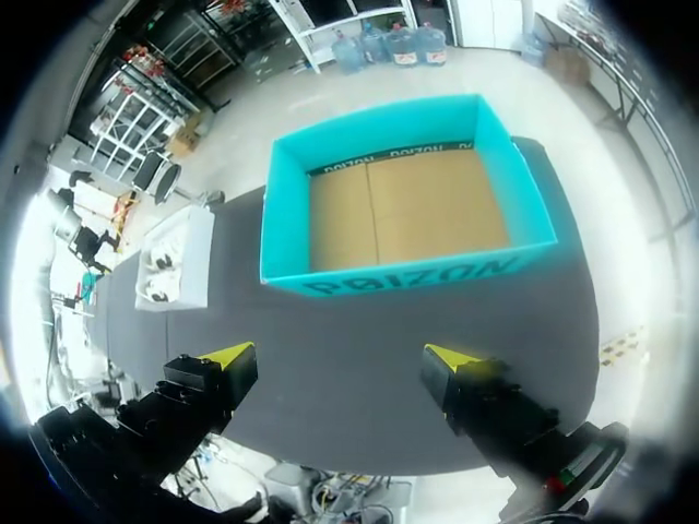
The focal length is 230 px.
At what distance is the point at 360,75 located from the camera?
1.706 metres

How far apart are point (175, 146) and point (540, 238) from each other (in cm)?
362.5

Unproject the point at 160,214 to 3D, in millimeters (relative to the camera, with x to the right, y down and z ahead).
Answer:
(-2499, -691, 2377)

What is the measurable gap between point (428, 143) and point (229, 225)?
0.549 m

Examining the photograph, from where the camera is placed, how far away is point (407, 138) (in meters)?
0.394

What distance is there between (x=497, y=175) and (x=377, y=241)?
26.6 centimetres

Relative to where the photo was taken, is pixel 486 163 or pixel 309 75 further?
pixel 309 75

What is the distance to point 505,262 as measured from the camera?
25.7 cm

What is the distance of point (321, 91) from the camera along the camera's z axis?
181.7cm

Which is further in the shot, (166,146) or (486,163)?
(166,146)

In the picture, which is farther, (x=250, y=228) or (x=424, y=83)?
(x=424, y=83)

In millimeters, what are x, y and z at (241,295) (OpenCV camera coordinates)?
(-244, 73, 520)

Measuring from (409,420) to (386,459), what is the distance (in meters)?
0.103

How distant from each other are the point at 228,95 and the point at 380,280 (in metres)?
4.090

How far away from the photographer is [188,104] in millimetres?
2113

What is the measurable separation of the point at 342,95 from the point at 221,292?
2008 millimetres

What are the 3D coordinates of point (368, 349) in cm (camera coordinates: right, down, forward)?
(4.6, 15.2, 39.3)

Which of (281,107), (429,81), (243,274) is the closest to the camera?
(243,274)

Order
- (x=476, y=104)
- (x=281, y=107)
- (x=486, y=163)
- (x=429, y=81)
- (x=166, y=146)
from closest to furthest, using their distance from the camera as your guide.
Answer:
(x=476, y=104)
(x=486, y=163)
(x=429, y=81)
(x=281, y=107)
(x=166, y=146)

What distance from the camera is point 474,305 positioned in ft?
1.132

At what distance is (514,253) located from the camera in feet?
0.709

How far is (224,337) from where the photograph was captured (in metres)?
0.514

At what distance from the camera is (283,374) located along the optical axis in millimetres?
437
